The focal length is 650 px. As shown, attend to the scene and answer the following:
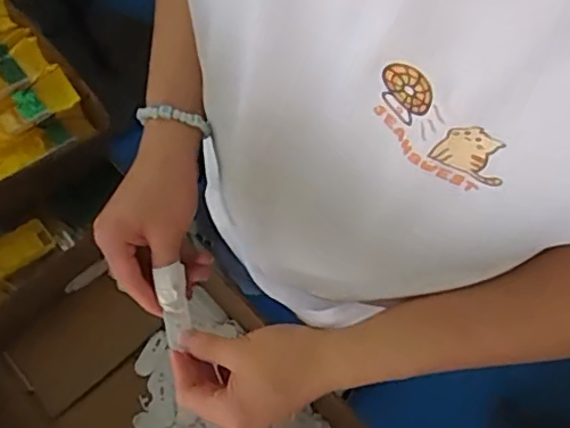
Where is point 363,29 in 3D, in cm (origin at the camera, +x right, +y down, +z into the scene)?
(3.1, -7.4, 25.9)

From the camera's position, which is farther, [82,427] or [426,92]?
[82,427]

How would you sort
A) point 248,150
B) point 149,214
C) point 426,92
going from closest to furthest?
point 426,92 → point 248,150 → point 149,214

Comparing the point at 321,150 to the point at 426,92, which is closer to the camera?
the point at 426,92

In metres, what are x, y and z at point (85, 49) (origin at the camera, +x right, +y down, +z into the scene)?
(-0.518, -0.428, 1.672)

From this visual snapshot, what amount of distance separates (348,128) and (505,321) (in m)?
0.200

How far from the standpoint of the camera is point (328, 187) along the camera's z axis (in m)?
0.357

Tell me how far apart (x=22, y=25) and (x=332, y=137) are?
1.971 ft

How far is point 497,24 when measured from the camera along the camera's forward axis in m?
0.214

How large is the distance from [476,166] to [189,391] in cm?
27.8

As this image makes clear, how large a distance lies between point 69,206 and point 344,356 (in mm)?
442

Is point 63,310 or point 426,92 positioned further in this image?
point 63,310

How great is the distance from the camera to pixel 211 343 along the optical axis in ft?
1.565

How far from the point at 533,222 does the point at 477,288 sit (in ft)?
0.481

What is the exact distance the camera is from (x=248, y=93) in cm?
34.6

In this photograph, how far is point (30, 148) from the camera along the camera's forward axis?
700 mm

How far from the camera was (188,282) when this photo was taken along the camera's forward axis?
0.500 m

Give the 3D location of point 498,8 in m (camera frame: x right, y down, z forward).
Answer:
(0.069, -0.066, 0.211)

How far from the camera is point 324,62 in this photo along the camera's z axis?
291 mm

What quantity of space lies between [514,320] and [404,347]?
74 mm

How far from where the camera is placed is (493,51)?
8.73 inches

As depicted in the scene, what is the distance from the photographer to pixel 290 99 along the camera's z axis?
325mm

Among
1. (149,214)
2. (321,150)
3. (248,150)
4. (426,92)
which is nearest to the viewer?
(426,92)
